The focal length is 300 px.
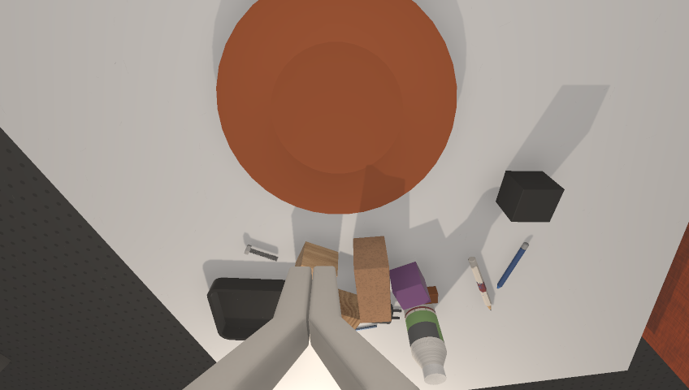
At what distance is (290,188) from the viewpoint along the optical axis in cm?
36.4

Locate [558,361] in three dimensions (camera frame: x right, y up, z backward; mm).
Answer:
(420, -327, -583)

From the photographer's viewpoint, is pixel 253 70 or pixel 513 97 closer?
pixel 253 70

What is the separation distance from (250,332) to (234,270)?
14.2cm

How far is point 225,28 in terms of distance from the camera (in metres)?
0.28

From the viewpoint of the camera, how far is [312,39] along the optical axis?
28.4 centimetres

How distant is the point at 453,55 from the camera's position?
29.5 cm

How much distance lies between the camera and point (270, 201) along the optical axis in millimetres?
390

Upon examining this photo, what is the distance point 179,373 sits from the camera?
177.2 cm

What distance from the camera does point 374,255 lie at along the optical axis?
0.39 metres

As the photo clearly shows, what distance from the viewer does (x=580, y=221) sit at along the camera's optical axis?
402mm

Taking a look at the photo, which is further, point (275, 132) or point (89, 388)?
point (89, 388)

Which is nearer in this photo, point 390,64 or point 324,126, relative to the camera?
point 390,64

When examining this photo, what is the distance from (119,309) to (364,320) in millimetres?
1587

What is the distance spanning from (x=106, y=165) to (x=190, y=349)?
165.4cm

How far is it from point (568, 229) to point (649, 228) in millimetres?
110

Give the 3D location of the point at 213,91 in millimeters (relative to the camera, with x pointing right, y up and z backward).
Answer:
(-139, 110, -316)
